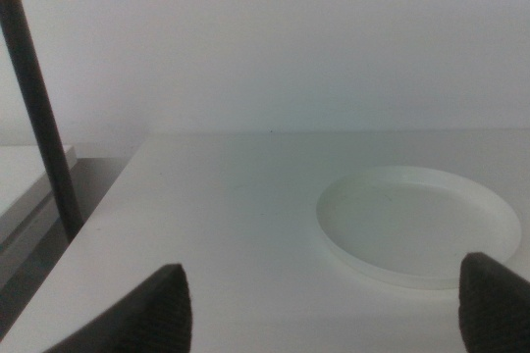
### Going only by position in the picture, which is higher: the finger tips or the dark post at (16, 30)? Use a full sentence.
The dark post at (16, 30) is higher in the picture.

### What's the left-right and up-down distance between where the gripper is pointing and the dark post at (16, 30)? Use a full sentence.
To center the dark post at (16, 30) on the tool axis, the gripper moves 241mm left and 48mm up.

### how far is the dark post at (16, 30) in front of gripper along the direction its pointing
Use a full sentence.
Projected onto the approach axis, the distance from the fingertips to the dark post at (16, 30) comes to 277mm.

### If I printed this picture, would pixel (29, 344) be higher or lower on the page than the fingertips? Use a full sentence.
Pixel (29, 344) is lower in the picture.

